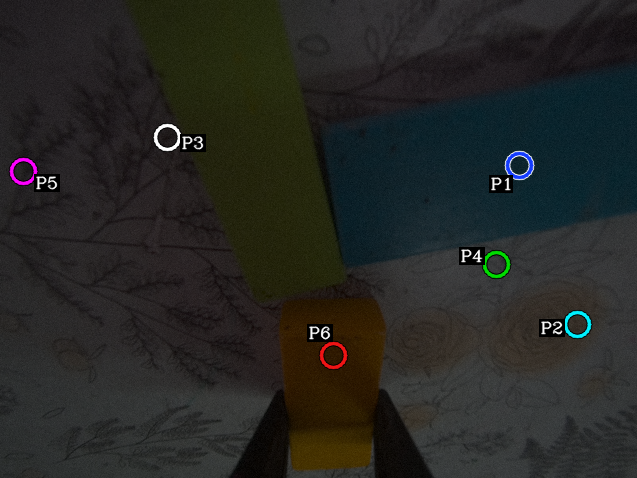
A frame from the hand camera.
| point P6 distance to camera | 0.07 meters |
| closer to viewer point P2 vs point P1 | point P1 |
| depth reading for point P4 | 0.08 meters |
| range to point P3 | 0.06 meters |
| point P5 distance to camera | 0.07 meters |
